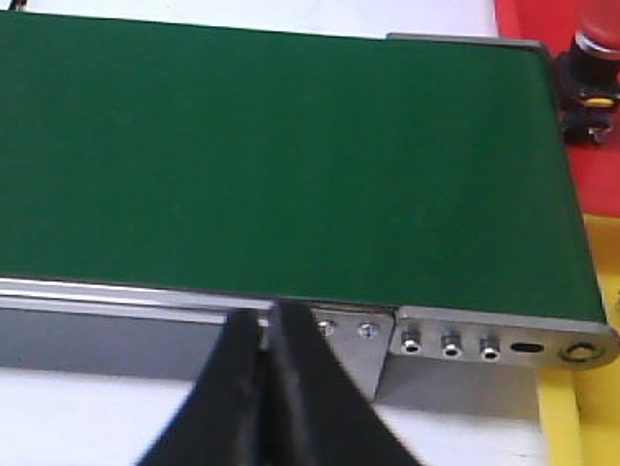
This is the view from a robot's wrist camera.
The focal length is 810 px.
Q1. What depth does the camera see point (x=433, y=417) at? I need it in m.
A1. 0.351

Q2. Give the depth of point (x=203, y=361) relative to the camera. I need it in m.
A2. 0.336

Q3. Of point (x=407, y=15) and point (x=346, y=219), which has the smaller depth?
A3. point (x=346, y=219)

